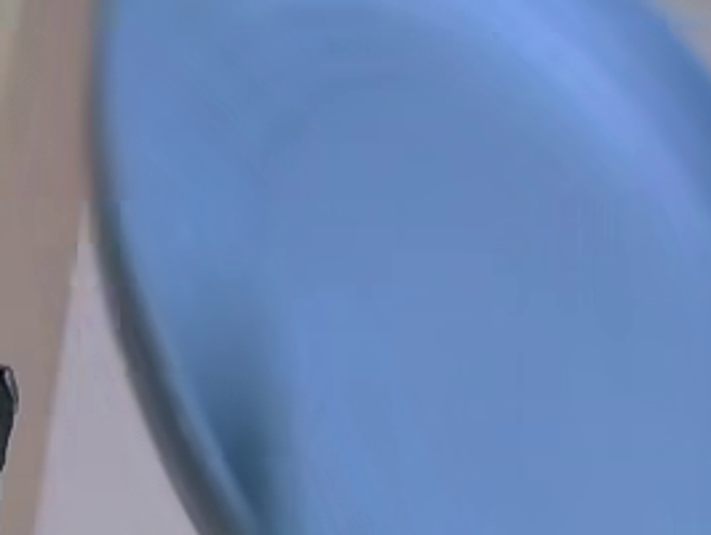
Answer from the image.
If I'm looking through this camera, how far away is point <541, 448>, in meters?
~0.178 meters.
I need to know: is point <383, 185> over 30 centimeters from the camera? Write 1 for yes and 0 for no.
0
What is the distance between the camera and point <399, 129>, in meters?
~0.198 meters.
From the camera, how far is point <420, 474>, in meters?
~0.158 meters.
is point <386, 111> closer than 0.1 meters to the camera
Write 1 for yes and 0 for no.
0
